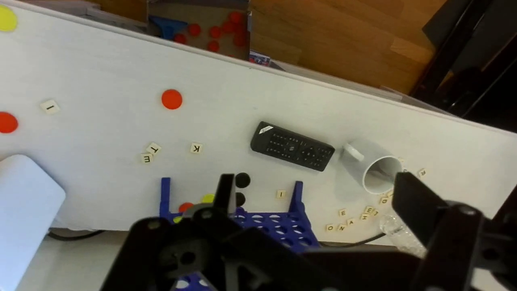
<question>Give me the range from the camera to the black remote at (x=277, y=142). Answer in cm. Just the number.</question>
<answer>53.6</answer>
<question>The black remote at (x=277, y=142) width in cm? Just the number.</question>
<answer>5.5</answer>
